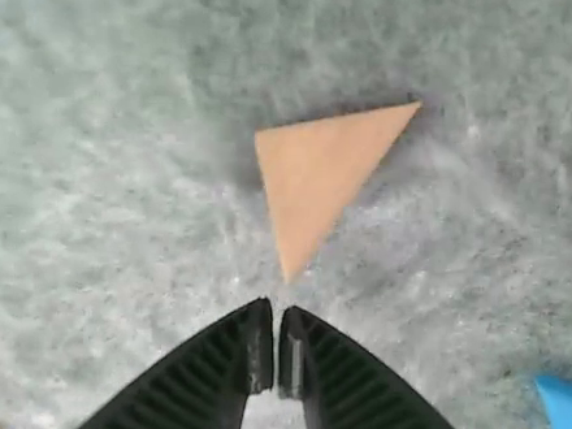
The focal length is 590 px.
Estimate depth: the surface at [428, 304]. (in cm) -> 14.7 centimetres
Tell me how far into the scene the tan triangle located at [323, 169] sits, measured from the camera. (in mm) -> 127 millimetres
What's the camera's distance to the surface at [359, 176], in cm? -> 12.8 centimetres
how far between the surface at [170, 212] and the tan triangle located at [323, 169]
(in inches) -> 1.6 inches
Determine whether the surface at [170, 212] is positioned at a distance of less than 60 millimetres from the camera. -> no
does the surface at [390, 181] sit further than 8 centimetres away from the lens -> yes
